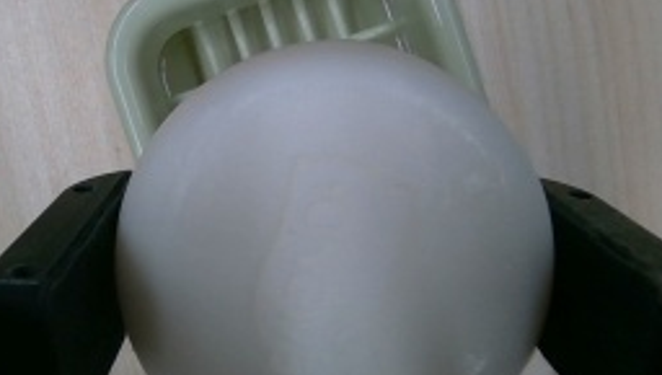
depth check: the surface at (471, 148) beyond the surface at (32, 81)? No.
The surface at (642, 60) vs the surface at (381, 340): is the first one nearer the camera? No.
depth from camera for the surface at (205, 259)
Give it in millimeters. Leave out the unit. 71
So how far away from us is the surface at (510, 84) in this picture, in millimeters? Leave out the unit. 172
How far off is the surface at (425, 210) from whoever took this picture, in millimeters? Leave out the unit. 71
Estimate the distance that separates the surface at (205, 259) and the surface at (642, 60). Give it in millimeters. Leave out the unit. 158
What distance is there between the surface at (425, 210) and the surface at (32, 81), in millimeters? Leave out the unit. 136
